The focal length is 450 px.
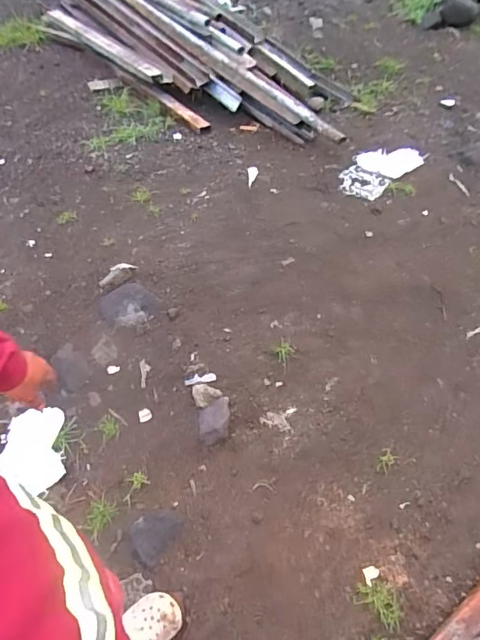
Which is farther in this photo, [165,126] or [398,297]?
[165,126]

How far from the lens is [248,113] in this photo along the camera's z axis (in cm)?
232.2

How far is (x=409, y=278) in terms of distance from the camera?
1.623 metres

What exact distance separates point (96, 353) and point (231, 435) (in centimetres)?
54.9

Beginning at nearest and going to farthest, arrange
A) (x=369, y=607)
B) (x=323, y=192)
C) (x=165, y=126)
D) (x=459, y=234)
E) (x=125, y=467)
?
1. (x=369, y=607)
2. (x=125, y=467)
3. (x=459, y=234)
4. (x=323, y=192)
5. (x=165, y=126)

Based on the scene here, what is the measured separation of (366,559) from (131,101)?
2414mm

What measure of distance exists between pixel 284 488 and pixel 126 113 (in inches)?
82.53

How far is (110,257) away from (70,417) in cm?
64.1

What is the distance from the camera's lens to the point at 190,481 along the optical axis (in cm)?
129.8

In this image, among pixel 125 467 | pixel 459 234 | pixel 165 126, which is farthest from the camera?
pixel 165 126

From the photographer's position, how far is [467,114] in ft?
7.079

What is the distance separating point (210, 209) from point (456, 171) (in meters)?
1.058

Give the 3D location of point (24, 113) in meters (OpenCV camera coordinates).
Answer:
(-1.137, -1.092, 2.401)

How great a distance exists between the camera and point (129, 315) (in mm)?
1618

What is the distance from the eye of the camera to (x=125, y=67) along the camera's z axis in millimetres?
2508

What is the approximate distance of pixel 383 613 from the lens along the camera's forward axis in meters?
1.093

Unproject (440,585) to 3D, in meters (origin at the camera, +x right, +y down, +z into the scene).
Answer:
(0.492, 0.652, 1.116)

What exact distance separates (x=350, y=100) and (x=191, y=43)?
37.42 inches

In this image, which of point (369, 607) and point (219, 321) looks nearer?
point (369, 607)

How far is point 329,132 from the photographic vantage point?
210.0 cm

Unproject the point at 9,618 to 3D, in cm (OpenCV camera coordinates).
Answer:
(-12.4, 16.1, 24.5)

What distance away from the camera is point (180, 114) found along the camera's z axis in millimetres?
2419

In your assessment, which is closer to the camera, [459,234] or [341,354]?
[341,354]
